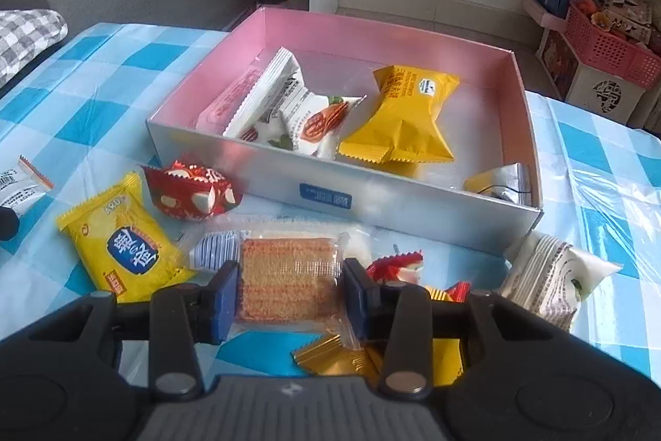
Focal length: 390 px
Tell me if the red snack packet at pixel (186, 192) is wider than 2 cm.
Yep.

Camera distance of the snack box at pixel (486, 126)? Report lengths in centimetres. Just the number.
29.8

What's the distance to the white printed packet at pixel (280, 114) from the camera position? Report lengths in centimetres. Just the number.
23.3

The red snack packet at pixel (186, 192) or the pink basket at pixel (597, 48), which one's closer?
red snack packet

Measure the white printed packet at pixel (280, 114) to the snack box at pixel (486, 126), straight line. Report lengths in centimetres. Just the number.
18.4

